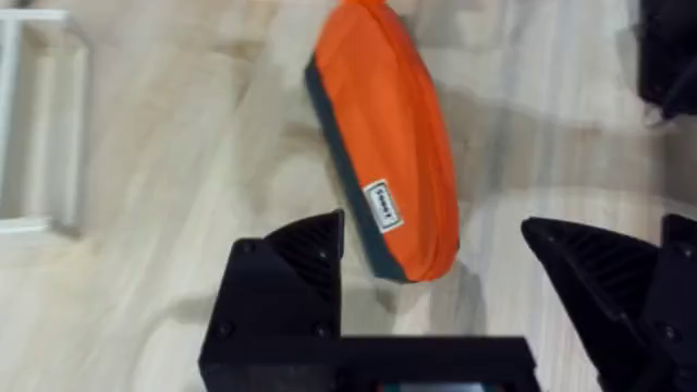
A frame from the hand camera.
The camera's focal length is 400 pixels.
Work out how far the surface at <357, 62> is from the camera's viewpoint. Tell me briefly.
The estimated depth of the surface at <357, 62> from the camera is 31.4 centimeters.
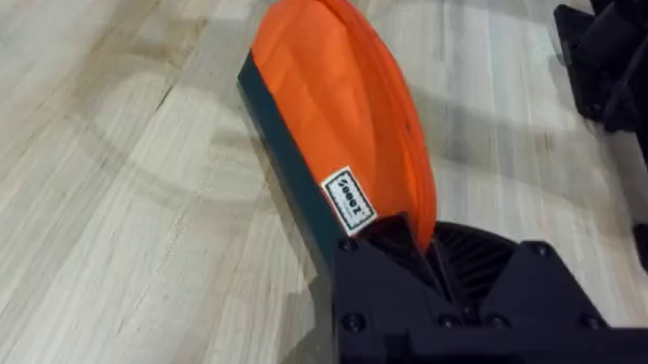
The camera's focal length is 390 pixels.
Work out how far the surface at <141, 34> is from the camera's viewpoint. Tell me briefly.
The estimated depth of the surface at <141, 34> from the camera is 32.2 centimeters.
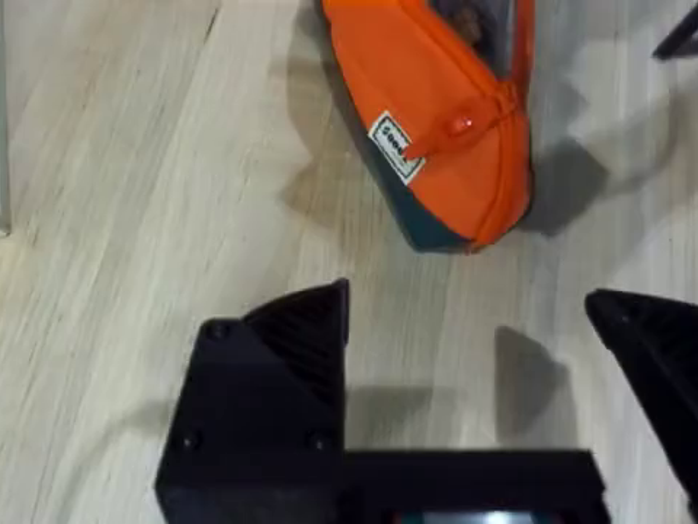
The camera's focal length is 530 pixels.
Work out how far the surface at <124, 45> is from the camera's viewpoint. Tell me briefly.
The estimated depth of the surface at <124, 45> from the camera is 34.7 centimeters.
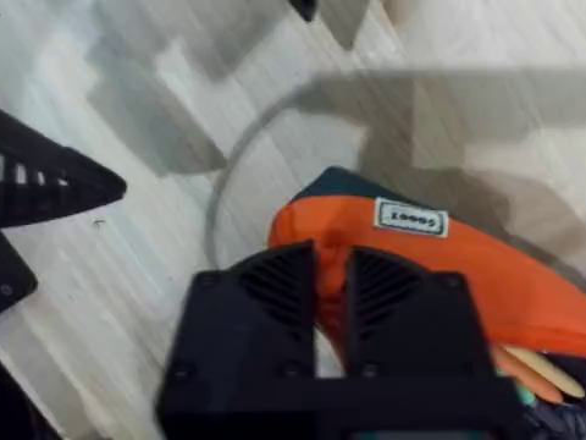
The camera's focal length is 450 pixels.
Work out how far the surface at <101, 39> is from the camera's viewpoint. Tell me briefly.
The estimated depth of the surface at <101, 39> from the camera is 27.0 centimeters.
